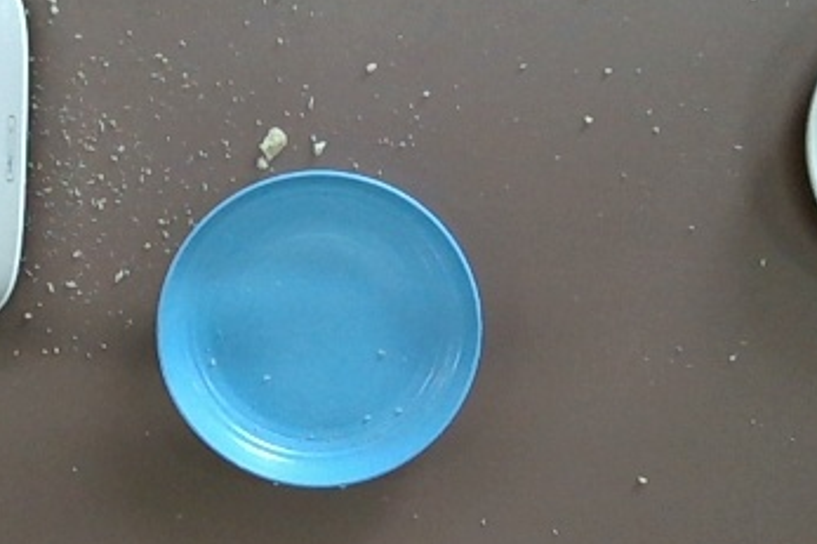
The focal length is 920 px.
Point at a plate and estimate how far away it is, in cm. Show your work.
Pixel: (316, 307)
Edges: (206, 442), (433, 215)
Apparent size = √((433 − 206)² + (442 − 215)²) = 321 px
True size ≈ 19.7 cm
Depth = focal length × true size / apparent size = 920 × 19.7 / 321 = 56.5 cm
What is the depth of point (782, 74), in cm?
55.0
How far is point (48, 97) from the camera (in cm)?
55.3
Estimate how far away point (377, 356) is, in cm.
57.8
